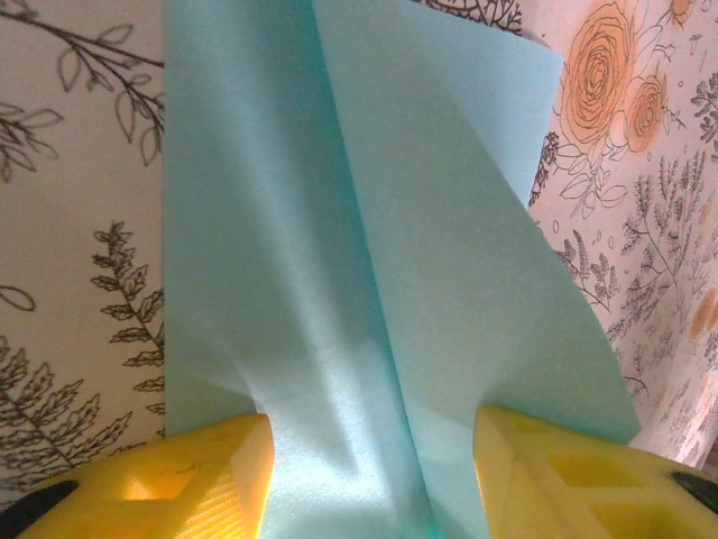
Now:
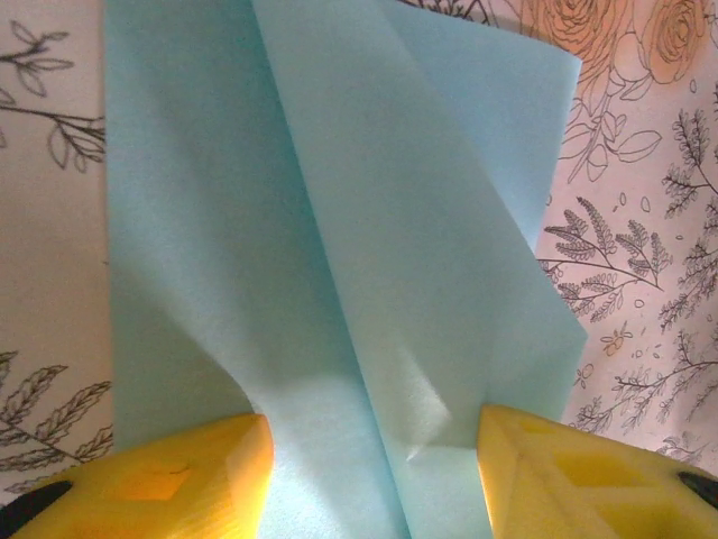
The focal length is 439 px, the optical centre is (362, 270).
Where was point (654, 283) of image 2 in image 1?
[607, 306]
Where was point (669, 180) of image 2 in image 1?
[626, 225]
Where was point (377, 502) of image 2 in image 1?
[409, 474]
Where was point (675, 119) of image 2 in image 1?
[636, 179]
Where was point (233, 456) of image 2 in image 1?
on the gripper
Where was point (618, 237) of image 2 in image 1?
[592, 266]
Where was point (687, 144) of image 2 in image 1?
[640, 199]
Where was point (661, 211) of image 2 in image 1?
[619, 249]
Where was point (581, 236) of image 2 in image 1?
[571, 261]
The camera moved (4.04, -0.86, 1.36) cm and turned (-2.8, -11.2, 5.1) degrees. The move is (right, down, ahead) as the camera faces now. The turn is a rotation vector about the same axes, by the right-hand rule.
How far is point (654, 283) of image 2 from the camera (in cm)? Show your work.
Same point in image 1: (607, 306)
Lens distortion: small
With the camera's turn undone = (607, 306) rotated by (2.8, 11.2, -5.1) degrees = (736, 259)
Parallax in x = 736 - 654 = 82 px
Pixels from centre = 736 - 362 = 374 px
Depth = (focal length * move right - pixels from centre * move ahead) / parallax = (439 * 4.04 - 374 * 1.36) / 82 = (1773.56 - 508.64) / 82 = 1264.92 / 82 = 15.4 cm
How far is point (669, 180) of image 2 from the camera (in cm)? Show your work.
Same point in image 1: (626, 225)
Lens distortion: small
With the camera's turn undone = (626, 225) rotated by (2.8, 11.2, -5.1) degrees = (756, 163)
Parallax in x = 756 - 669 = 87 px
Pixels from centre = 756 - 362 = 394 px
Depth = (focal length * move right - pixels from centre * move ahead) / parallax = (439 * 4.04 - 394 * 1.36) / 87 = (1773.56 - 535.84) / 87 = 1237.72 / 87 = 14.2 cm
